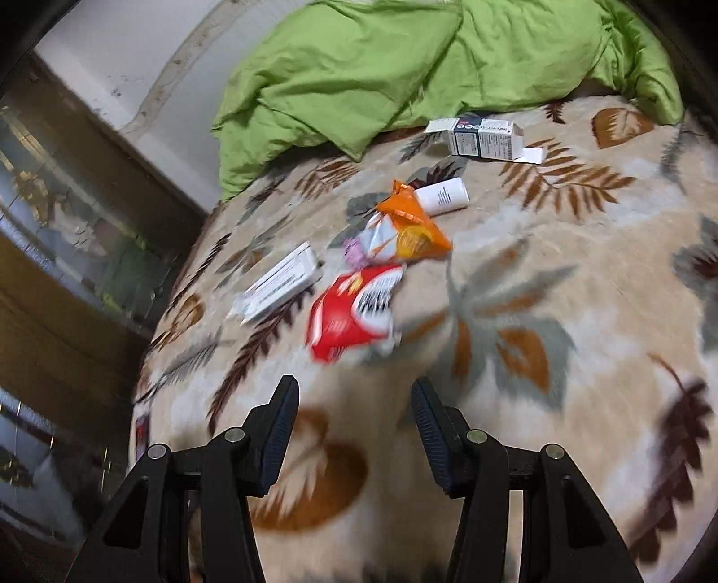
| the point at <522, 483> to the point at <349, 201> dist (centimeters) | 34 |
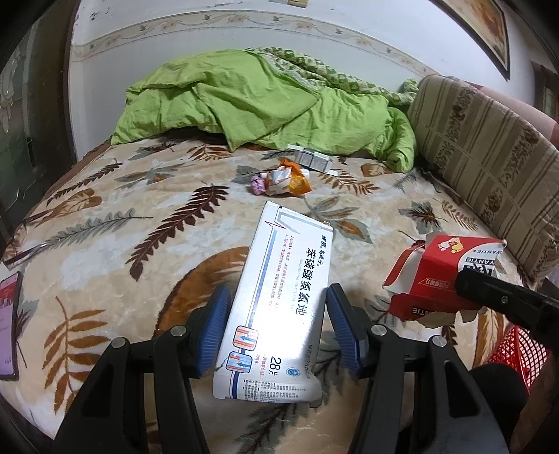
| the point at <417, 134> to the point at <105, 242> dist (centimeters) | 95 |
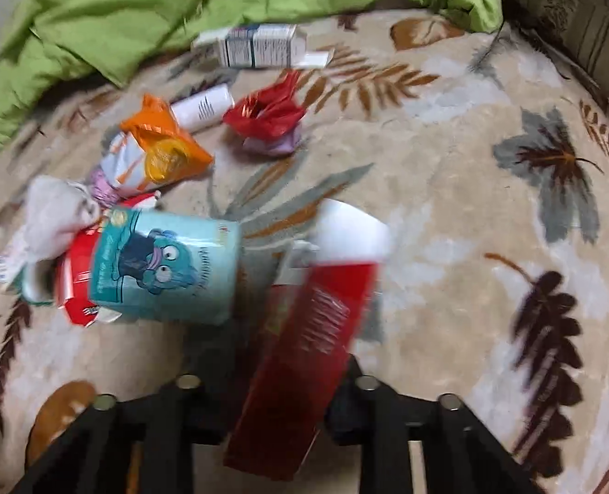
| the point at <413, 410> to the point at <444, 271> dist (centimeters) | 8 |
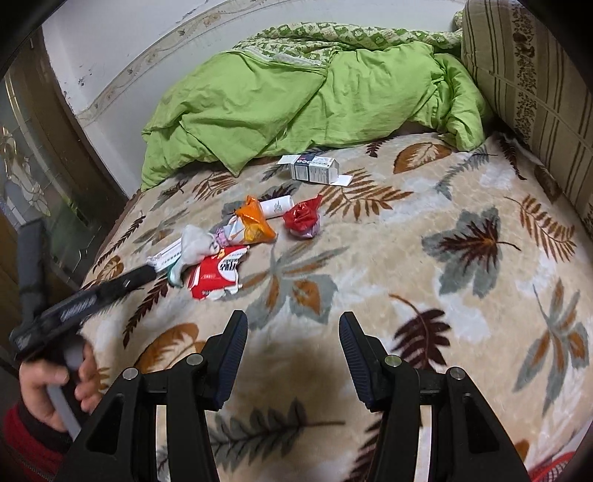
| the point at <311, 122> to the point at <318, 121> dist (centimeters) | 2 |
